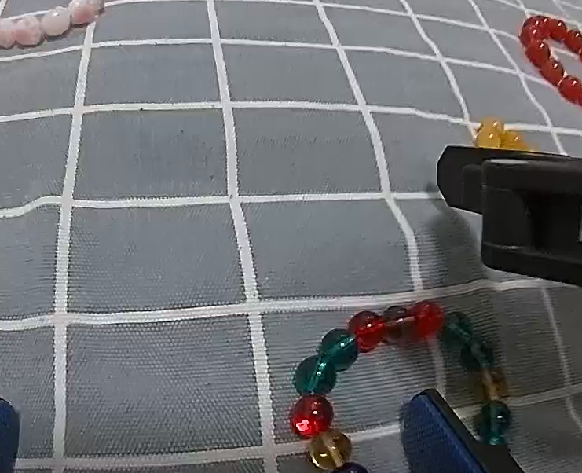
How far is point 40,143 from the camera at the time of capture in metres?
0.14

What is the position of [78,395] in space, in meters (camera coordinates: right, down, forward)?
(-0.050, 0.038, 0.102)

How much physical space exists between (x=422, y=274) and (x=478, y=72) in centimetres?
12.1

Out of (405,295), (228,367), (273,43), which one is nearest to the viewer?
(228,367)

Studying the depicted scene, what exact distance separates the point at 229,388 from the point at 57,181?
0.263 ft

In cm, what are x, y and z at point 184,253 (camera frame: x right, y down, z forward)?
(-2.9, 0.4, 12.8)

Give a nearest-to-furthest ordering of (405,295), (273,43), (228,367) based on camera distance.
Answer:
1. (228,367)
2. (405,295)
3. (273,43)

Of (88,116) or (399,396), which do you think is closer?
(399,396)

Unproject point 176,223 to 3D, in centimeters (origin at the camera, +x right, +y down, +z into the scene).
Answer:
(-3.2, -0.4, 13.3)

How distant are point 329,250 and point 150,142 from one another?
0.212 ft

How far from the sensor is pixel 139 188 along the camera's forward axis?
5.38 inches

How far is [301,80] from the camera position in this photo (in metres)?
0.17

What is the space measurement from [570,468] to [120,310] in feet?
0.45

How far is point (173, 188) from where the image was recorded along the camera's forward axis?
138mm

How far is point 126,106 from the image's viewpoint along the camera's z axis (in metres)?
0.15

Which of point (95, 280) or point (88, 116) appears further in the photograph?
point (88, 116)

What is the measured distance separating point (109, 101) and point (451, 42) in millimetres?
163

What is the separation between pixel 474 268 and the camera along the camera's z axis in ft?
0.48

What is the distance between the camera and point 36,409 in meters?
0.10

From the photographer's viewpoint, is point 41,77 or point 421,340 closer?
point 421,340

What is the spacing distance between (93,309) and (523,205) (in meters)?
0.10

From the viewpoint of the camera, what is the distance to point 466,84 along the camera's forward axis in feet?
0.65

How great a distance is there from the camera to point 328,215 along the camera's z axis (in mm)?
144
